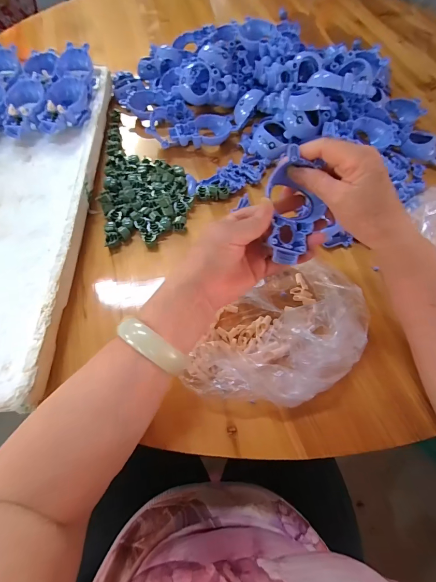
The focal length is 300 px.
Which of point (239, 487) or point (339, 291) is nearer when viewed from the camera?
point (339, 291)

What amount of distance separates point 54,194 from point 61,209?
3.3 centimetres

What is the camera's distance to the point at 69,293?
349 mm

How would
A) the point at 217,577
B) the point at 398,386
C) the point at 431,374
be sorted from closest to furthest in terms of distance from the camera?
the point at 217,577, the point at 431,374, the point at 398,386

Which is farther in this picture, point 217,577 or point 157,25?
point 157,25

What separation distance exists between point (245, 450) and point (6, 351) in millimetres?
252

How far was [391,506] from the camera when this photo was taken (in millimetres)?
846

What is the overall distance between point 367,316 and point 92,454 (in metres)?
0.28

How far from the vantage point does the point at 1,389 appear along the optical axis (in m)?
0.27

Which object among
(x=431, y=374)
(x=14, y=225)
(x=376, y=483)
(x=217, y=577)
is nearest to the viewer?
(x=217, y=577)

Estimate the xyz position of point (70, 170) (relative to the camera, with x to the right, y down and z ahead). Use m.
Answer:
(-0.204, -0.166, 0.413)

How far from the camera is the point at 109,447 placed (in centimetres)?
22.1

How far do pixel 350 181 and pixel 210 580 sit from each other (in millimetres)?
321

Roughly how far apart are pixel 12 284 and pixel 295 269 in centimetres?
32.4

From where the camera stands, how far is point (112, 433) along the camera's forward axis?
222mm

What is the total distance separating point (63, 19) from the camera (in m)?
0.69

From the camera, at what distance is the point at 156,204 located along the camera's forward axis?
0.41 meters

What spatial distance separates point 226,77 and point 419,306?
448 millimetres

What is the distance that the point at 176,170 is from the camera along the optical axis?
440 mm

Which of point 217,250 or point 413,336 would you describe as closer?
point 217,250

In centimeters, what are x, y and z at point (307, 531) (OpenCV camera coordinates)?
(10.6, 28.3, 35.3)

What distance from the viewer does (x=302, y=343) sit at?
308 mm

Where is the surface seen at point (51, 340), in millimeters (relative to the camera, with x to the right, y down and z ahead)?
(-167, 49, 300)
